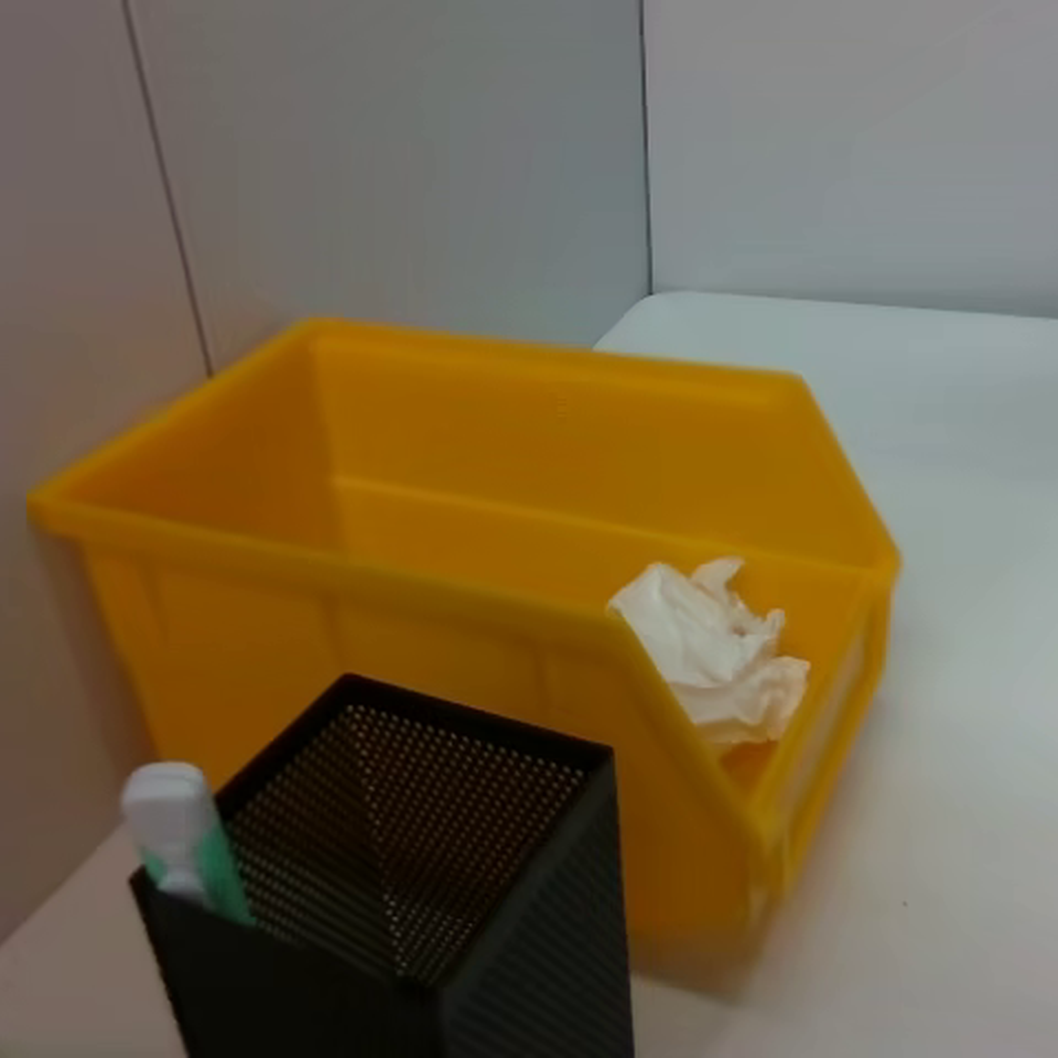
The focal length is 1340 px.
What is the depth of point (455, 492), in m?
0.480
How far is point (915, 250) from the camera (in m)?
0.761
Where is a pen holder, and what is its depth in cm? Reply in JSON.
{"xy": [426, 843], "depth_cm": 32.7}
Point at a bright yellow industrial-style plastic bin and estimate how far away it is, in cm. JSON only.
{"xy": [411, 508], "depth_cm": 48.9}
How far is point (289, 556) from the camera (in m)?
0.346
